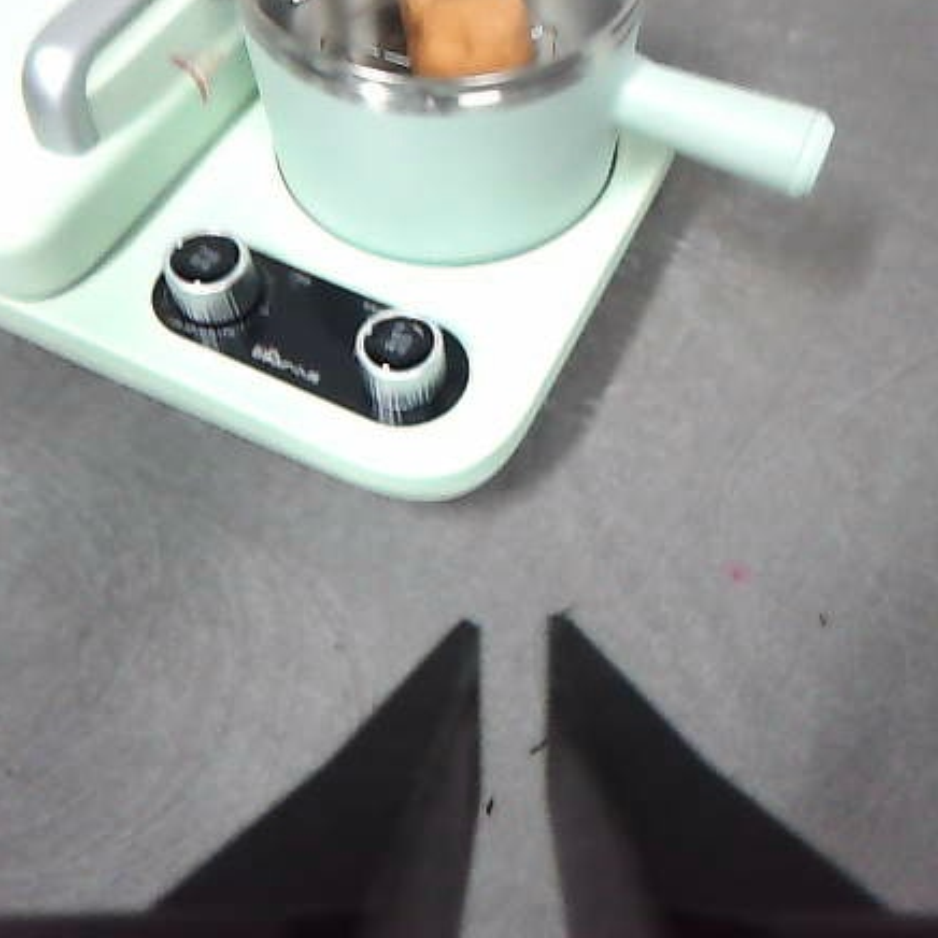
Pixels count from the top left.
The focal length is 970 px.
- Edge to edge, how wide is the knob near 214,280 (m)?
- My estimate is 0.032 m.
